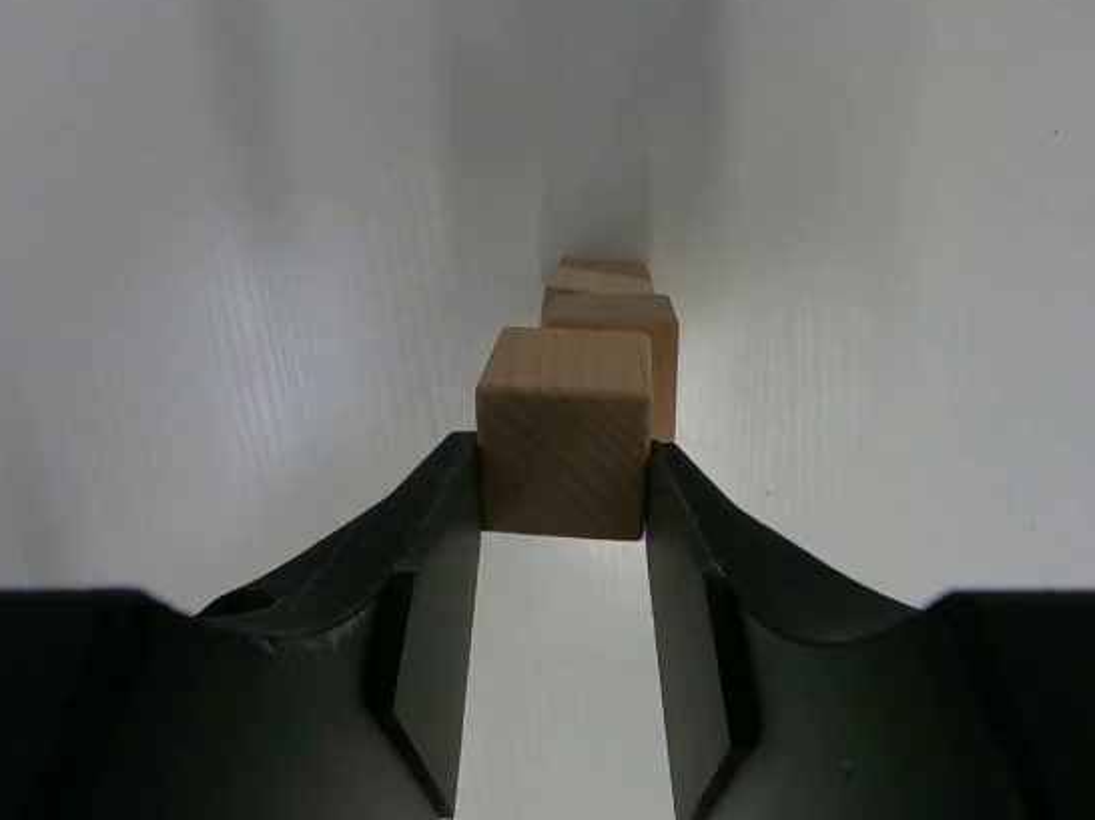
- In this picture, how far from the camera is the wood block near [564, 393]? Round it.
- ~5 in.
